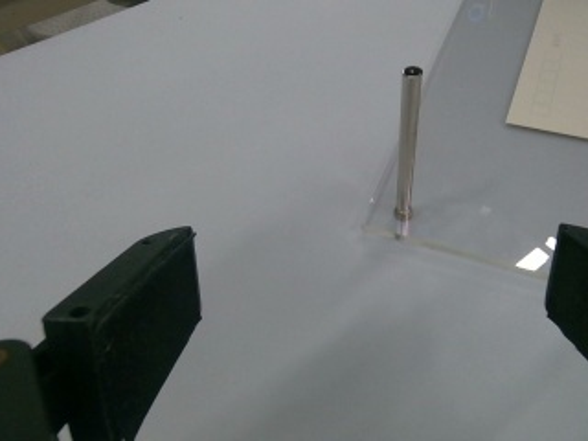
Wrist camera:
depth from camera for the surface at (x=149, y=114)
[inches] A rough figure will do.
roughly 10 inches

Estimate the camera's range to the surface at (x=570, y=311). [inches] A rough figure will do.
roughly 3 inches

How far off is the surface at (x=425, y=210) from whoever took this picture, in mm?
roughly 166 millimetres

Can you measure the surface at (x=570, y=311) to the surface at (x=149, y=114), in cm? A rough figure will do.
roughly 24 centimetres

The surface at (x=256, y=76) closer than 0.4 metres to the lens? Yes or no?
yes

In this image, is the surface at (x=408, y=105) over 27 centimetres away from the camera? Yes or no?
no

